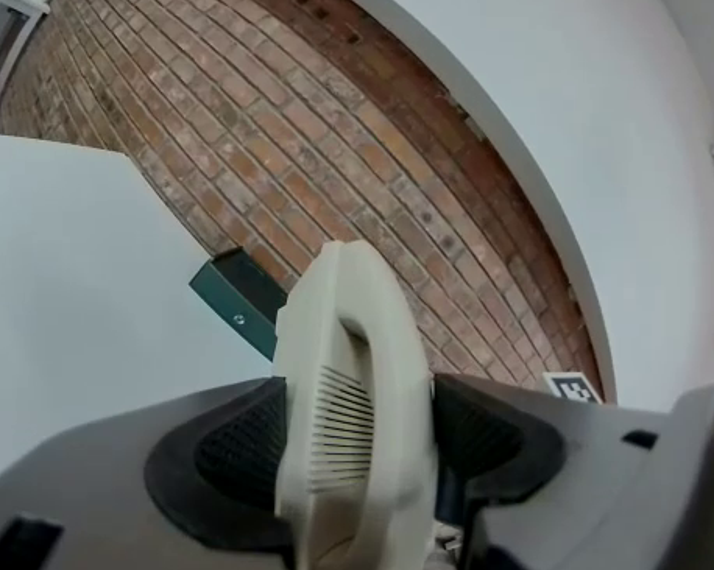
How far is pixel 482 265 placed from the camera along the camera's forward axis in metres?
0.584

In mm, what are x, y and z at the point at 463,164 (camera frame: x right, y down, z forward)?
(264, -295, 503)

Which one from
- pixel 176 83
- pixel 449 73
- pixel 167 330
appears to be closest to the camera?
pixel 167 330

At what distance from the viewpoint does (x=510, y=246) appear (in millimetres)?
571

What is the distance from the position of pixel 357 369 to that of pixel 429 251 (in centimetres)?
51.6

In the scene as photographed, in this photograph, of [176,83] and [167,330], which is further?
[176,83]

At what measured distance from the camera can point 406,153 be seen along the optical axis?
1.617ft

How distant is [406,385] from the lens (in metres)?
0.079

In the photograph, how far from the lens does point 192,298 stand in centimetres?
40.4

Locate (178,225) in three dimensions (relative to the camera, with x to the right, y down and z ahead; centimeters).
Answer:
(-44.7, -14.1, 49.5)

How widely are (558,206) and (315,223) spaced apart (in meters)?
0.561

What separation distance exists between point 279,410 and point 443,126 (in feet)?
2.058

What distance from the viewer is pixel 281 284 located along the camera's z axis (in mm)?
571

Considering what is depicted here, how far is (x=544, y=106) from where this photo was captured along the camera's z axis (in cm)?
33.2

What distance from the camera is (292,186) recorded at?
50.4 cm

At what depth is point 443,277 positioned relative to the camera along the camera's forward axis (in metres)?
0.588

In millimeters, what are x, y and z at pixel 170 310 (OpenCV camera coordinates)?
(-319, 50, 346)

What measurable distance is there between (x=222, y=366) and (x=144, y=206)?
1.366ft

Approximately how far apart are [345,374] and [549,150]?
1.912 feet

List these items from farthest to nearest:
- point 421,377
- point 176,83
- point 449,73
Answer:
point 176,83, point 449,73, point 421,377

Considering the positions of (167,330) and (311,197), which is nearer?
(167,330)

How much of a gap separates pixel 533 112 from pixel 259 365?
0.759m

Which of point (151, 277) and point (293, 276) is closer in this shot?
point (151, 277)
